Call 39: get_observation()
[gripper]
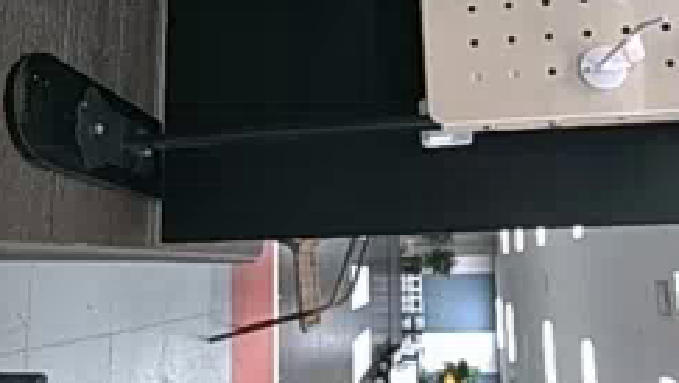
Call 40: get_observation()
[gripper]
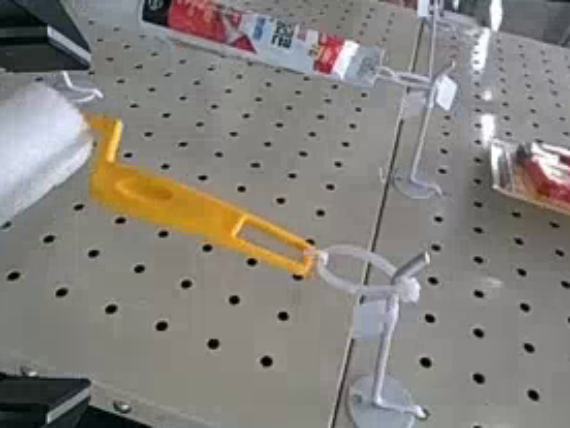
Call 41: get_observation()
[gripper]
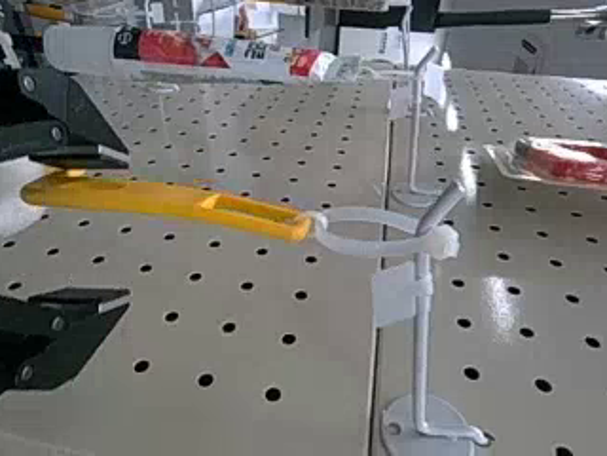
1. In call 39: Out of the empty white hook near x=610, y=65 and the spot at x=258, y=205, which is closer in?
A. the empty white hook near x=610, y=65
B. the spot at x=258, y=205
A. the empty white hook near x=610, y=65
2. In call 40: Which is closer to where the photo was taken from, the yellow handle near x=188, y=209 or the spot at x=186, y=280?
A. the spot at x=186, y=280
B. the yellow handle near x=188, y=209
B. the yellow handle near x=188, y=209
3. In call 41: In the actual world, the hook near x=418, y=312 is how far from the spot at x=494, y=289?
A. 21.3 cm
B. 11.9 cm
B. 11.9 cm
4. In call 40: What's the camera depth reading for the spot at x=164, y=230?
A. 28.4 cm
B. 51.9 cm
A. 28.4 cm
